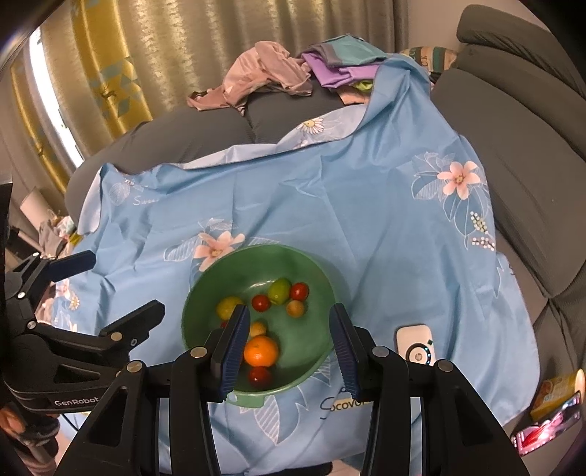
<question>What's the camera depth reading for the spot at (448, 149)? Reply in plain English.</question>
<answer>The spot at (448, 149) has a depth from the camera of 42.9cm.</answer>
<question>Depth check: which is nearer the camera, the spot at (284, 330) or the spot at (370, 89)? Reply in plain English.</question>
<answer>Of the spot at (284, 330) and the spot at (370, 89), nearest the camera position is the spot at (284, 330).</answer>
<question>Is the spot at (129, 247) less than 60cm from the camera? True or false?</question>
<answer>true</answer>
